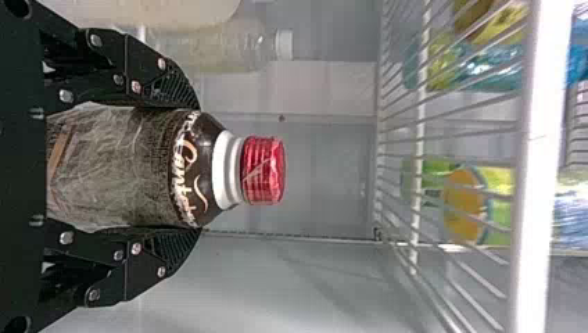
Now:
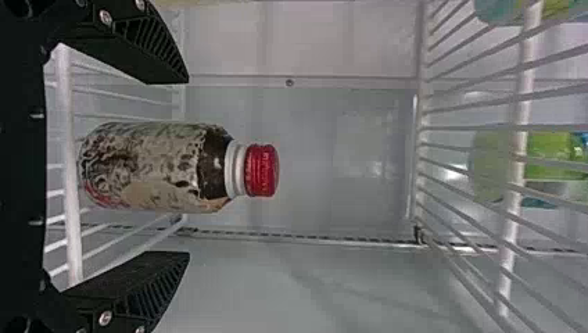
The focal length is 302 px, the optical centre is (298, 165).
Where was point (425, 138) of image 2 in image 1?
[381, 161]
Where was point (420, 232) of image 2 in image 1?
[378, 232]
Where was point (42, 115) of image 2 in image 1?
on the gripper
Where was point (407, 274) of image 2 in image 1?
[363, 258]
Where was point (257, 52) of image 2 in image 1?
[258, 96]
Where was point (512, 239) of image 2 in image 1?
[416, 225]
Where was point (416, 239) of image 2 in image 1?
[375, 237]
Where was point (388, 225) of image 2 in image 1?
[357, 227]
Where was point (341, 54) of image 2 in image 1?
[320, 100]
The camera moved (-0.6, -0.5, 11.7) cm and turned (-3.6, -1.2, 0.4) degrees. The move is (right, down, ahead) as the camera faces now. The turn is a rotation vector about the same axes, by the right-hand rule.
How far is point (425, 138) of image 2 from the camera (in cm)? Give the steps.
Match in image 1: (381, 161)
Lens distortion: small
Corrected for the turn = (381, 161) rotated by (3.6, 1.2, -0.4) degrees = (388, 141)
Disparity in x = 388 - 425 = -37 px
Pixels from centre = 388 - 298 = 90 px
Depth = (focal length * move right - pixels from centre * move ahead) / disparity = (302 * (-0.6) - 90 * 11.7) / (-37) = (-181.2 - 1053) / (-37) = -1234.2 / (-37) = 33.4 cm
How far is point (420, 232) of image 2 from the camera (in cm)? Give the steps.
Match in image 1: (378, 232)
Lens distortion: small
Corrected for the turn = (378, 232) rotated by (3.6, 1.2, -0.4) degrees = (384, 212)
Disparity in x = 384 - 420 = -36 px
Pixels from centre = 384 - 298 = 86 px
Depth = (focal length * move right - pixels from centre * move ahead) / disparity = (302 * (-0.6) - 86 * 11.7) / (-36) = (-181.2 - 1006.2) / (-36) = -1187.4 / (-36) = 33.0 cm
